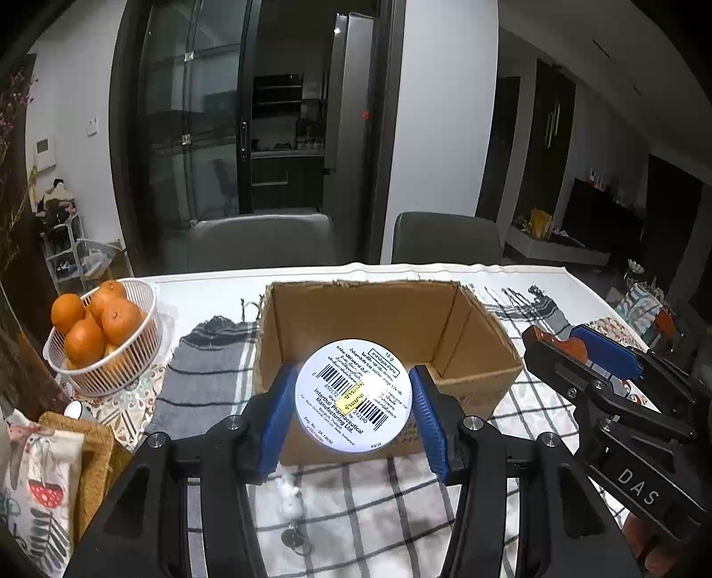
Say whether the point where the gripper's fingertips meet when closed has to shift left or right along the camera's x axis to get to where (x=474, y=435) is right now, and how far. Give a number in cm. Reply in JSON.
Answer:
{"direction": "right", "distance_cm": 3.5}

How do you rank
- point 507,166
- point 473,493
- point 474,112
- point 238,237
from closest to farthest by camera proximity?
point 473,493 → point 238,237 → point 474,112 → point 507,166

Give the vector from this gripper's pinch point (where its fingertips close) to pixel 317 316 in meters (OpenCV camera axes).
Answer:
(-0.040, -0.019, 0.184)

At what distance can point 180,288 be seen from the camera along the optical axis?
52.3cm

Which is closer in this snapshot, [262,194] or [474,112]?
[474,112]

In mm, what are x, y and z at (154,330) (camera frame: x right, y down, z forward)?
(-322, 46, 358)

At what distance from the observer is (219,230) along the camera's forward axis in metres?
0.579

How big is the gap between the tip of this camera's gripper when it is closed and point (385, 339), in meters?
0.228

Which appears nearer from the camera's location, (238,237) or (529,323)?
(529,323)

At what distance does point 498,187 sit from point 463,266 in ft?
8.446

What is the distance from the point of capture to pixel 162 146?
3.380ft

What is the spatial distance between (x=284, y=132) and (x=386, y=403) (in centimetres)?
364.4

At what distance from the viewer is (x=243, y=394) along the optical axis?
0.332 m

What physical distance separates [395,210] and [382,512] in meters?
1.423

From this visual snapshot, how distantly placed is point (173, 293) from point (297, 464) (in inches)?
18.14

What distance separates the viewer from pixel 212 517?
4.0 cm

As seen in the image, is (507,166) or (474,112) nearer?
(474,112)

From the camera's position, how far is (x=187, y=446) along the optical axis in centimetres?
6.4

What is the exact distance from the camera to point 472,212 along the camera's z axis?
150.8cm

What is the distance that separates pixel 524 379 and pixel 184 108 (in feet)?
5.629

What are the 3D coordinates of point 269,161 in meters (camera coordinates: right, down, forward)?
(-0.977, -1.649, 2.783)

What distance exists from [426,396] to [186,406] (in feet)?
1.125

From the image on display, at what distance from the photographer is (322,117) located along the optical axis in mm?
2820

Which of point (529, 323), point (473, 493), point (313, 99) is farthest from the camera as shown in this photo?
point (313, 99)

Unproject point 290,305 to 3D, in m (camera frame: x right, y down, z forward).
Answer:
(-0.070, 0.004, 0.300)

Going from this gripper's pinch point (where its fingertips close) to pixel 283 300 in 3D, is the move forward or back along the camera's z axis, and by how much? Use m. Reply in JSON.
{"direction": "forward", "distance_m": 0.165}

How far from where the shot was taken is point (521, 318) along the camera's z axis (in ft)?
1.705
